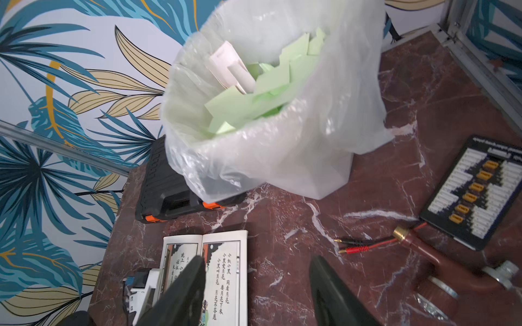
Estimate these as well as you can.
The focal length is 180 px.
Prompt: What horizontal-and-vertical displacement aligns the gripper with the pale green sticky note located at <298, 49>?
Response: 0.057 metres right, 0.104 metres up

Prompt: The page located at <223, 253> — left of the gripper or not? True or false?
Response: True

Prompt: What's the approach distance from the fingertips to the page located at <223, 253>?
Response: 0.234 metres

Prompt: Report the depth value at the pale green sticky note located at <298, 49>.
Response: 0.264 metres

